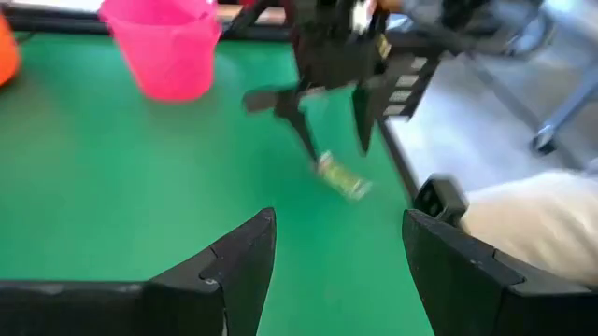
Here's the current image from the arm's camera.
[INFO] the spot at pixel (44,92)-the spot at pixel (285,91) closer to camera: the spot at pixel (285,91)
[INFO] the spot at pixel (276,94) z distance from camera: 292 mm
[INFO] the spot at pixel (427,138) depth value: 1781 mm
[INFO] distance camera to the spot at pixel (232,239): 80 mm
